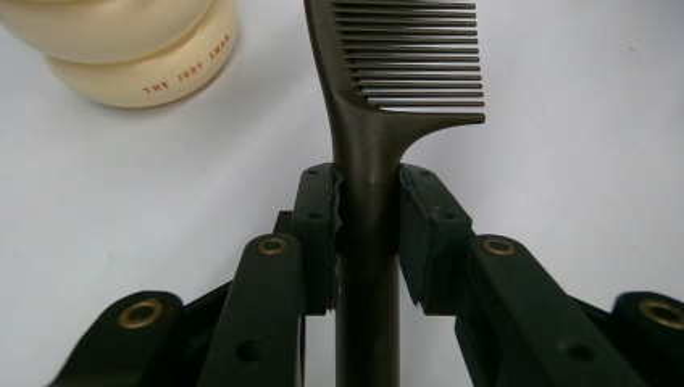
Depth estimate for point x=439, y=62, please. Answer in a sentence.

Point x=439, y=62 sits about 10.5 cm away.

Give me the range from the camera to point x=626, y=86. Tell me briefly.

20.2 cm.

Who's farther from the camera here, point x=39, y=120 or point x=383, y=292? Tell me briefly.

Point x=39, y=120, by depth.

Tell me if point x=507, y=79 is farther away than point x=407, y=273.

yes

Tell me the distance between point x=383, y=292 and point x=325, y=220. Tell me briefly.

~3.2 cm

point x=325, y=220 further than 14 cm from cam

no

